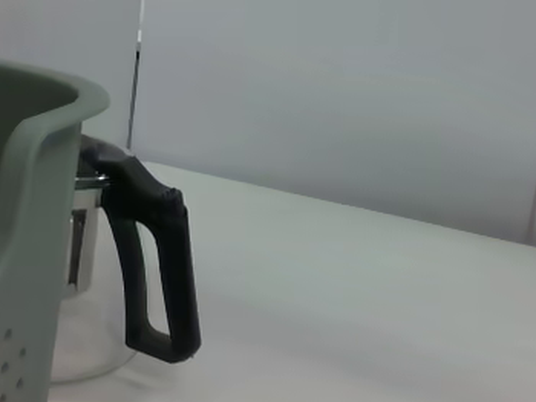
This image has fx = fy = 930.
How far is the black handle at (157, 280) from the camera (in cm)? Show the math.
Real span ≈ 11.4 cm
Edges: (126, 153), (177, 362)
Span in pixels = √((177 − 126)² + (362 − 153)²) = 215 px
Depth = focal length × real span ÷ span in pixels = 930 × 11.4 ÷ 215 = 49.3 cm
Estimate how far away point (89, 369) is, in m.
0.510
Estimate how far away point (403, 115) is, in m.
0.852
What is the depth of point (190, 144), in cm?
90.9
